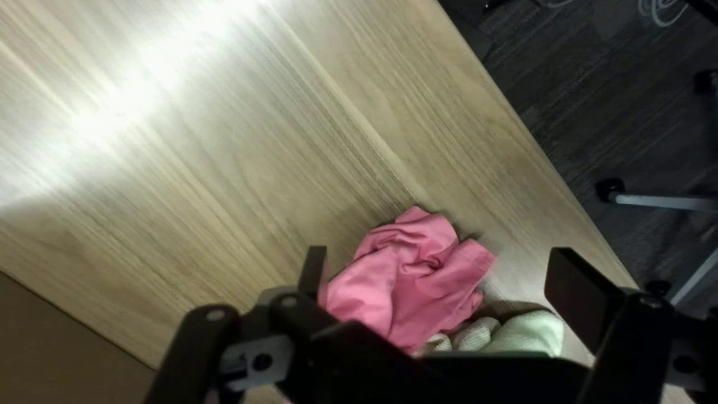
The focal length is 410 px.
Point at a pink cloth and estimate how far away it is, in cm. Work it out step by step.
Pixel: (405, 290)
Endpoints: (360, 244), (462, 321)
Size in the image = √((462 - 360)² + (321 - 244)²) = 128 px
True size ≈ 11.6 cm
Depth = focal length · true size / size in the image = 410 · 11.6 / 128 = 37.2 cm
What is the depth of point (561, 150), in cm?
118.1
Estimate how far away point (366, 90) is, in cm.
35.1
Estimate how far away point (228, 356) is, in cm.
10.1
